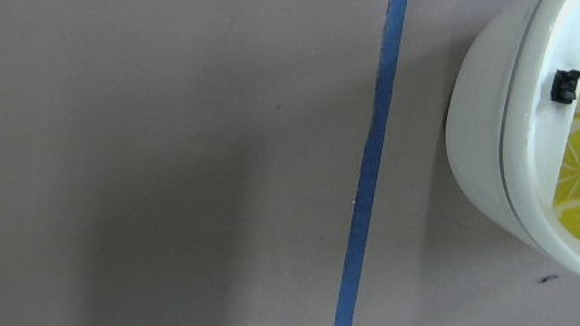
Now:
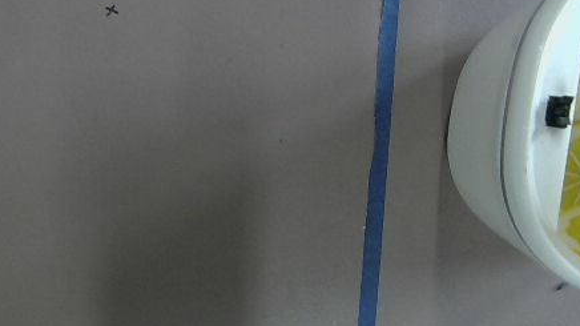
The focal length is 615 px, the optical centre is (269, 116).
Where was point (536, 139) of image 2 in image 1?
[540, 112]
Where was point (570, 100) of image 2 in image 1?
[577, 75]
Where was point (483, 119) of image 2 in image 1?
[486, 93]
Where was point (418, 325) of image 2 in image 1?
[399, 305]
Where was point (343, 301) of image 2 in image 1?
[326, 274]
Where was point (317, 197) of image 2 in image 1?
[309, 167]
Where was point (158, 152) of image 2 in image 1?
[154, 107]
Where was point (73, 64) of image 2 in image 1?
[75, 11]
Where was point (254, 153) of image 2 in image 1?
[250, 117]
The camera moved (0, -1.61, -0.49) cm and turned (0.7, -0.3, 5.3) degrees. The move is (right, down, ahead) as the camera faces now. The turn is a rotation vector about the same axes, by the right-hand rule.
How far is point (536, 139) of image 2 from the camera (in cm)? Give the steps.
Match in image 1: (540, 112)
Lens distortion: small
With the camera's turn undone = (540, 112) rotated by (-0.7, 0.3, -5.3) degrees = (543, 94)
Disparity in y = 94 - 139 = -45 px
Pixels from centre = 94 - 116 = -22 px
Depth = (focal length * move down - pixels from centre * move ahead) / disparity = (615 * (-1.61) - (-22) * (-0.49)) / (-45) = (-990.15 - 10.78) / (-45) = -1000.93 / (-45) = 22.2 cm
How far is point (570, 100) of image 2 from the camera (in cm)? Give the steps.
Match in image 1: (577, 75)
Lens distortion: small
With the camera's turn undone = (577, 75) rotated by (-0.7, 0.3, -5.3) degrees = (576, 54)
Disparity in y = 54 - 100 = -46 px
Pixels from centre = 54 - 116 = -62 px
Depth = (focal length * move down - pixels from centre * move ahead) / disparity = (615 * (-1.61) - (-62) * (-0.49)) / (-46) = (-990.15 - 30.38) / (-46) = -1020.53 / (-46) = 22.2 cm
